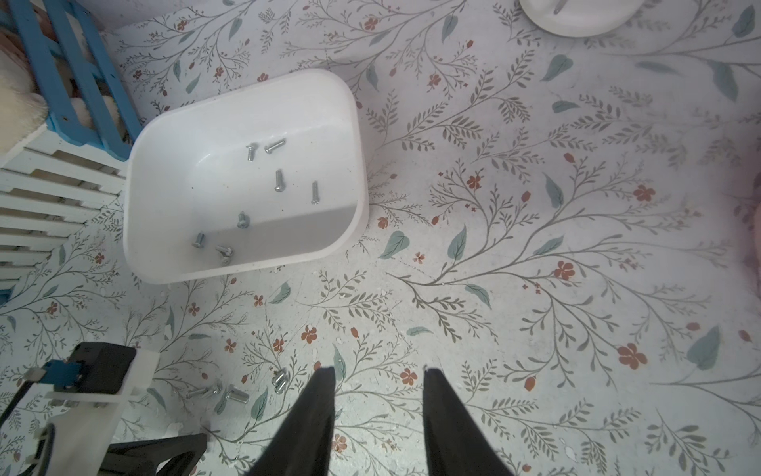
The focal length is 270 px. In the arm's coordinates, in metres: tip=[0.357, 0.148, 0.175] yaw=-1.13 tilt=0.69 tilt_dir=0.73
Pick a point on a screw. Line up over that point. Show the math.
Screw: at (278, 174)
Going straight down, the gripper lands at: (418, 326)
Offset right in the picture: about -0.153 m
Offset up in the picture: about 0.152 m
Picture right, in the arm's axes = (cos(yaw), sin(yaw)) = (cos(-1.13), sin(-1.13)) = (0.427, -0.904)
Picture up, in the arm's axes = (-sin(yaw), cos(yaw)) = (0.904, 0.427)
Move = offset right * picture right + offset up * picture up = -0.153 * (0.427, -0.904) + 0.152 * (0.904, 0.427) = (0.072, 0.203) m
New position = tip + move = (0.357, 0.148) + (0.072, 0.203) = (0.429, 0.351) m
Length of the move = sqrt(0.072^2 + 0.203^2) = 0.215 m
Lined up to begin with (within 0.02 m)? 0.215 >= 0.02, so no
